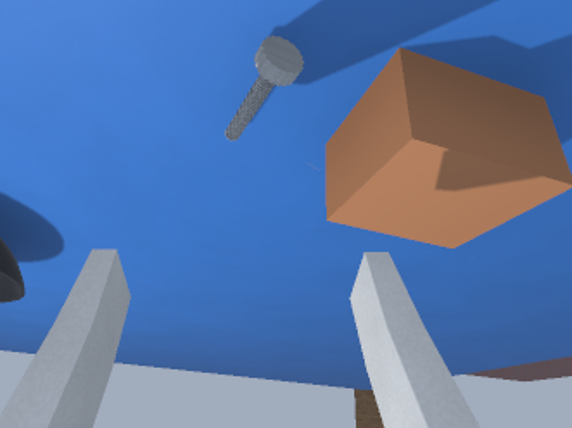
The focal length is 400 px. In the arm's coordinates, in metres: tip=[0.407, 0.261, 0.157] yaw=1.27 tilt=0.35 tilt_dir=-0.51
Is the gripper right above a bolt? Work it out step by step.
Bolt: at (275, 68)
Going straight down, the gripper lands at: (257, 103)
Offset right in the image ~ 0.005 m
Offset up in the image ~ 0.018 m
Image right, in the arm's axes = (cos(yaw), sin(yaw)) = (cos(1.27), sin(1.27)) = (0.296, 0.955)
Image up, in the arm's axes = (-sin(yaw), cos(yaw)) = (-0.955, 0.296)
Move = offset right * image right + offset up * image up = 0.005 * (0.296, 0.955) + 0.018 * (-0.955, 0.296) = (-0.016, 0.010) m
Goal = tip + move = (0.407, 0.261) + (-0.016, 0.010) = (0.391, 0.271) m
Length of the move = sqrt((-0.016)**2 + 0.010**2) = 0.019 m
Lined up (within 0.02 m)? 0.019 < 0.02, so yes
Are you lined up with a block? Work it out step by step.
Block: at (441, 154)
Going straight down, the gripper lands at: (257, 103)
Offset right in the image ~ 0.053 m
Offset up in the image ~ 0.012 m (measured parallel to the ground, though from here the point appears below the landing spot)
Image right, in the arm's axes = (cos(yaw), sin(yaw)) = (cos(1.27), sin(1.27)) = (0.296, 0.955)
Image up, in the arm's axes = (-sin(yaw), cos(yaw)) = (-0.955, 0.296)
Move = offset right * image right + offset up * image up = 0.053 * (0.296, 0.955) + 0.012 * (-0.955, 0.296) = (0.004, 0.054) m
Goal = tip + move = (0.407, 0.261) + (0.004, 0.054) = (0.411, 0.315) m
Length of the move = sqrt(0.004**2 + 0.054**2) = 0.054 m
Lined up (within 0.02 m)? 0.054 >= 0.02, so no
